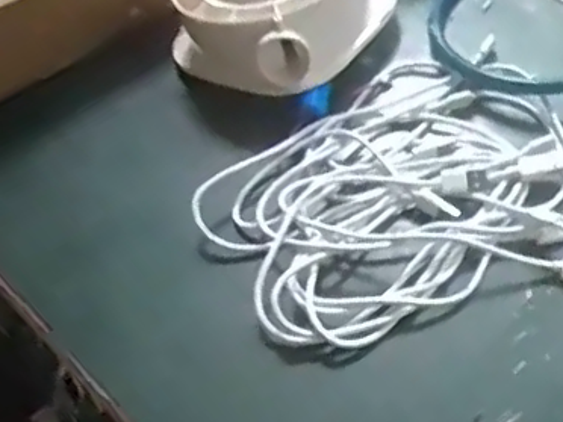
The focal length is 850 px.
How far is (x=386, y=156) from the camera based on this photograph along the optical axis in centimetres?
53.5

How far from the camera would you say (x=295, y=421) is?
448 millimetres

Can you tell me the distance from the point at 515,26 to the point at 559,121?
0.313ft

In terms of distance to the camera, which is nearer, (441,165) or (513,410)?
(513,410)

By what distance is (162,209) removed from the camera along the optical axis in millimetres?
553

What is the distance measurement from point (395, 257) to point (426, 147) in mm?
82

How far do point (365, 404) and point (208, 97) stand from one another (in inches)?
10.64

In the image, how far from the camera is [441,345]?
44.9cm

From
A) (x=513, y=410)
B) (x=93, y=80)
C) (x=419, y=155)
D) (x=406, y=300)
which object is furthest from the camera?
(x=93, y=80)

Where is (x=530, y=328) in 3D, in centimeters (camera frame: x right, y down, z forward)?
(13.2, 6.3, 44.0)

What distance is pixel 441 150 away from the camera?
20.62 inches

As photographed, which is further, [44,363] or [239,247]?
[44,363]

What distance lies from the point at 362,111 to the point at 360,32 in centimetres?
5.3

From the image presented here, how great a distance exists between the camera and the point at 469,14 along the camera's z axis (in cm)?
60.2

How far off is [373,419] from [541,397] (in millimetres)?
86

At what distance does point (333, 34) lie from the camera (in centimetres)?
56.0

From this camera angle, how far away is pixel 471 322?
1.487ft

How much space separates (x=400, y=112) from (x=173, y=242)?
167mm

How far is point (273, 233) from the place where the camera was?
1.693 feet

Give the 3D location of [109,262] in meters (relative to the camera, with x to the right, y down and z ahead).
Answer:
(-0.102, 0.031, 0.551)

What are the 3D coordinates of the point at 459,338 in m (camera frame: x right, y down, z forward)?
(0.095, 0.068, 0.450)

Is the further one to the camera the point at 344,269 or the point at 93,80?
the point at 93,80

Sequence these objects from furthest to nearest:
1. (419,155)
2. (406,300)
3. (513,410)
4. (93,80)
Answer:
(93,80) > (419,155) > (406,300) > (513,410)
